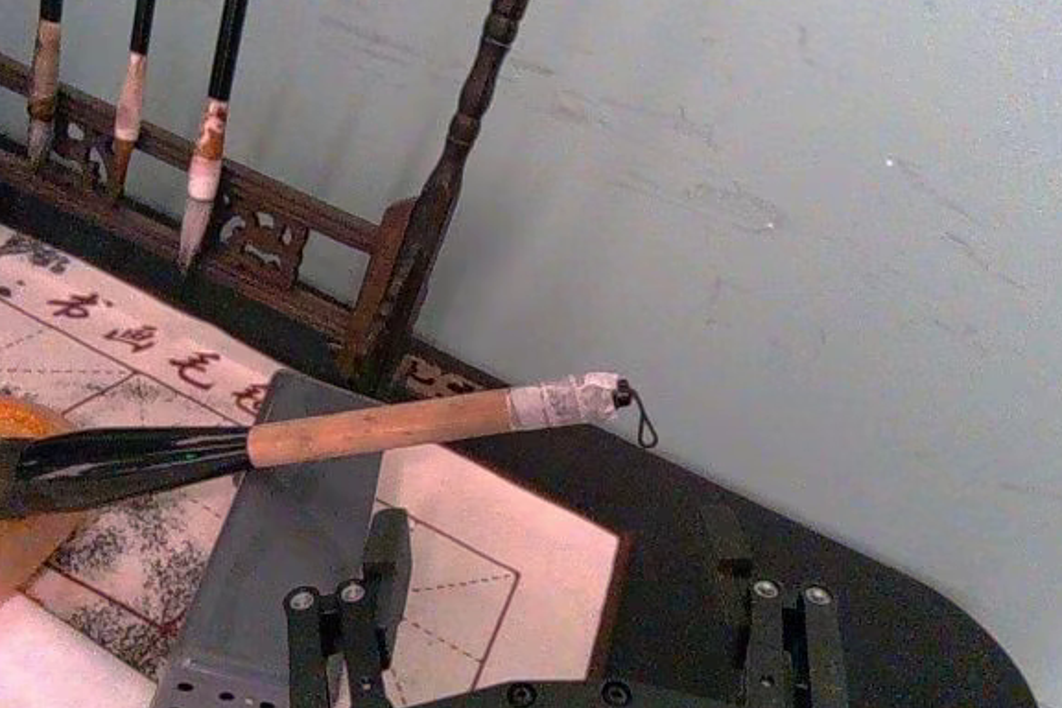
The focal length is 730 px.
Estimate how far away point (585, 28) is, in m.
0.373
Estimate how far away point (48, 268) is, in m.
0.381
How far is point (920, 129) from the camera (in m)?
0.347
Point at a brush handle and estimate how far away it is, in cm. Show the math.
Position in the image: (572, 401)
Edges: (247, 450), (617, 393)
Size in pixels = sqrt((617 - 247)^2 + (450 - 393)^2) = 374 px
Actual size: about 11.2 cm
Depth = focal length * actual size / size in pixels = 730 * 11.2 / 374 = 21.9 cm
